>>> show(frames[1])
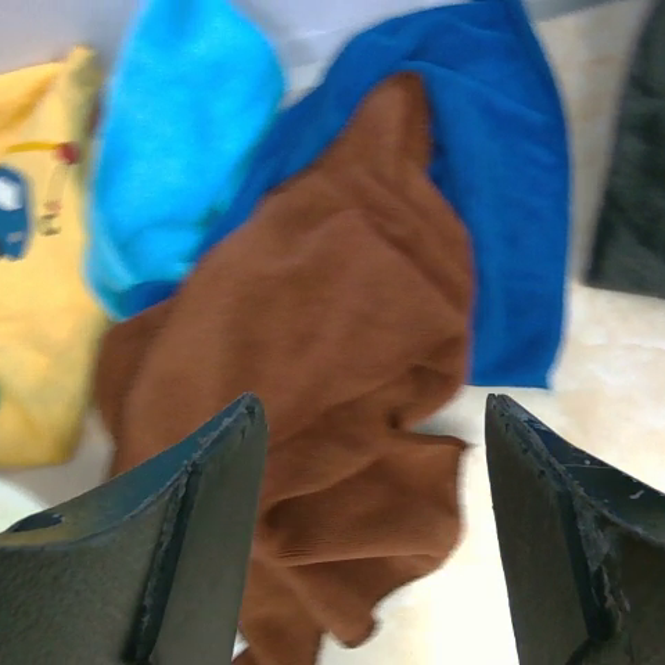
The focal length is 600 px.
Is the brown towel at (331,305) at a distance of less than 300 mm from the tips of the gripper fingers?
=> Yes
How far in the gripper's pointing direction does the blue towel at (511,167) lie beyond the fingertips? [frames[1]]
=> 224 mm
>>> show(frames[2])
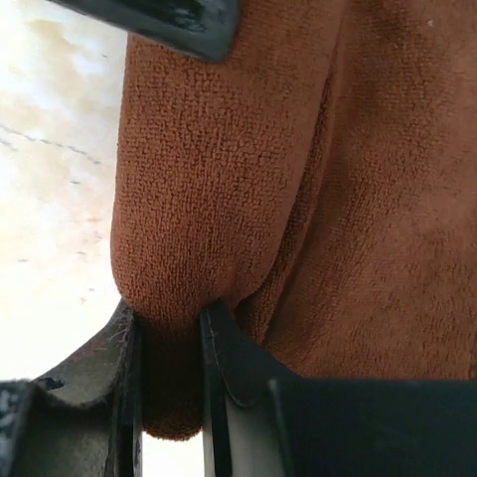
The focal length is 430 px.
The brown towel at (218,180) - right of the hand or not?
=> Yes
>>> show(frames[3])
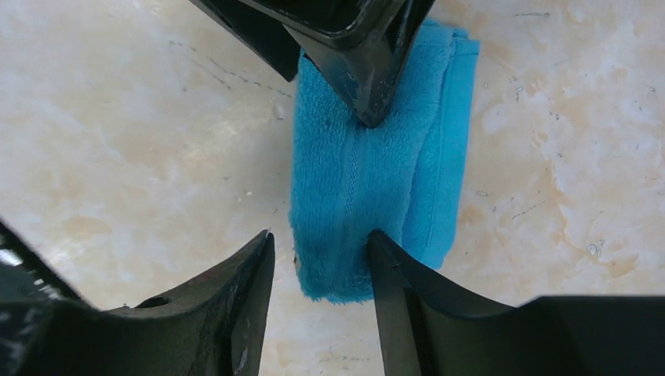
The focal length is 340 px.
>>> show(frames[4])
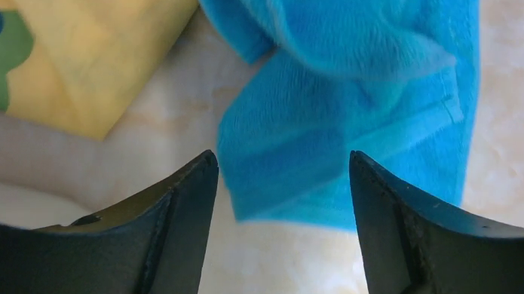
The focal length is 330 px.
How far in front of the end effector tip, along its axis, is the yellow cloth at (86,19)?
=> 39 mm
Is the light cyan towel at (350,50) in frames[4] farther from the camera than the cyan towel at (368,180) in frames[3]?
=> No
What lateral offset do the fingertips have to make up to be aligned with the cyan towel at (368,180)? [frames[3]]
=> 20 mm right
